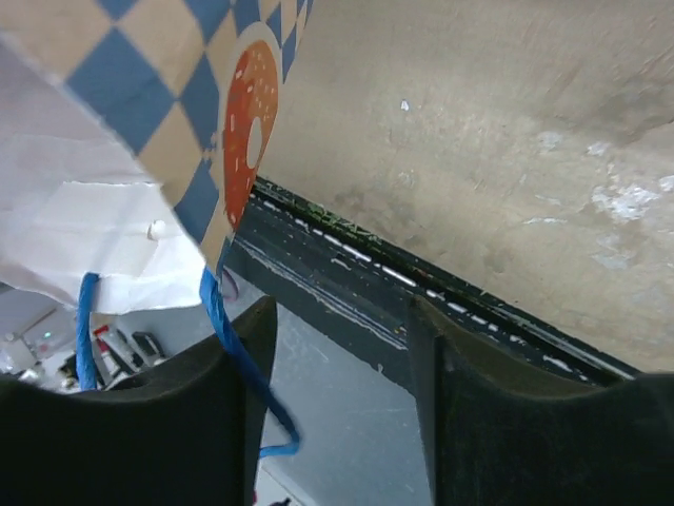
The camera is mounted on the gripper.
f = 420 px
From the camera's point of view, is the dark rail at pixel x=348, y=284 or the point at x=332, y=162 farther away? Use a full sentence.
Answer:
Depth comparison of the point at x=332, y=162 and the dark rail at pixel x=348, y=284: the farther is the dark rail at pixel x=348, y=284.
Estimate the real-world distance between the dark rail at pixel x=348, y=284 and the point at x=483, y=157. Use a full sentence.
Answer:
The dark rail at pixel x=348, y=284 and the point at x=483, y=157 are 0.159 m apart.
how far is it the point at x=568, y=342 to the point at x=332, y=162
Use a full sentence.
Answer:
The estimated distance from the point at x=332, y=162 to the point at x=568, y=342 is 0.193 m.
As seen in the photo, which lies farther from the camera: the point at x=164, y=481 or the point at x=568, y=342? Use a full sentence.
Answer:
Comparing the point at x=568, y=342 and the point at x=164, y=481, the more distant object is the point at x=568, y=342.
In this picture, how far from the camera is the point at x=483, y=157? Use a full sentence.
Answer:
The picture puts the point at x=483, y=157 at a depth of 0.225 m.
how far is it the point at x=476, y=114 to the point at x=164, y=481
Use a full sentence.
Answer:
The direct distance between the point at x=476, y=114 and the point at x=164, y=481 works out to 0.210 m.
